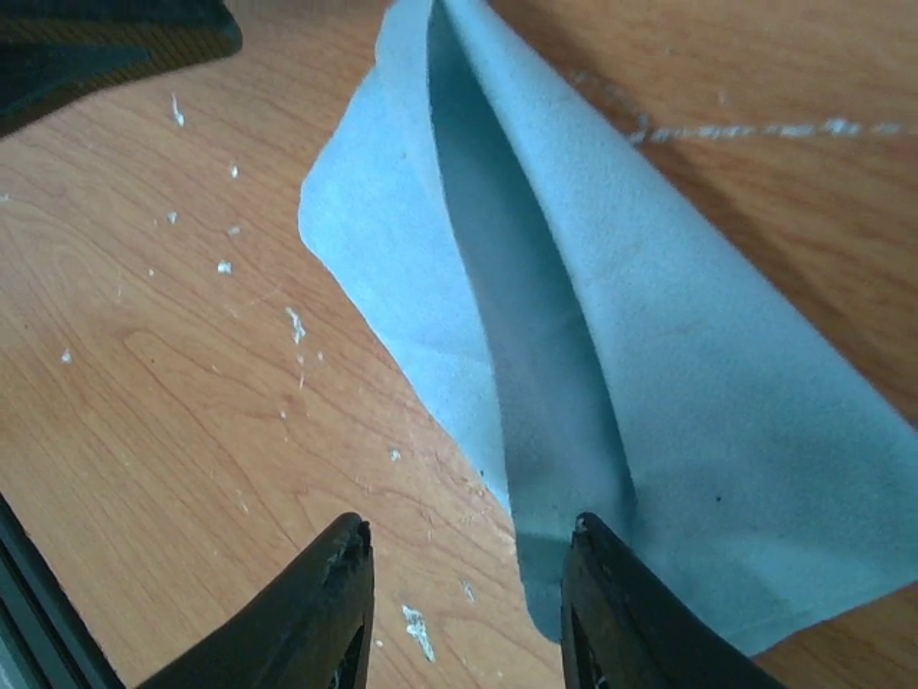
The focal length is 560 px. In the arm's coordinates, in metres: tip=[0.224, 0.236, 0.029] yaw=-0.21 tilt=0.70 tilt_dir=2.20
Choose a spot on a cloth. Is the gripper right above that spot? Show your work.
Cloth: at (613, 366)
Going straight down, the gripper lands at: (515, 504)
Error right in the picture ≈ 0.021 m
Error up in the picture ≈ 0.028 m
Picture right, in the arm's axes = (cos(yaw), sin(yaw)) = (cos(-0.21), sin(-0.21)) = (0.978, -0.208)
Picture up, in the arm's axes = (-sin(yaw), cos(yaw)) = (0.208, 0.978)
Move = error right × picture right + error up × picture up = 0.021 × (0.978, -0.208) + 0.028 × (0.208, 0.978) = (0.026, 0.023) m
Target = tip + move = (0.224, 0.236) + (0.026, 0.023) = (0.250, 0.259) m
Length of the move = √(0.026² + 0.023²) = 0.035 m
Lined up (within 0.02 m)? 0.035 ≥ 0.02, so no
